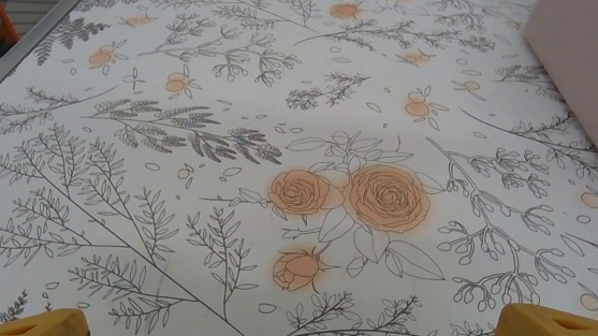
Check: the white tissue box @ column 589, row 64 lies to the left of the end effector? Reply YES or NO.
NO

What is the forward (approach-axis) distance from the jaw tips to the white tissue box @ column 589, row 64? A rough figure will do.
0.15 meters

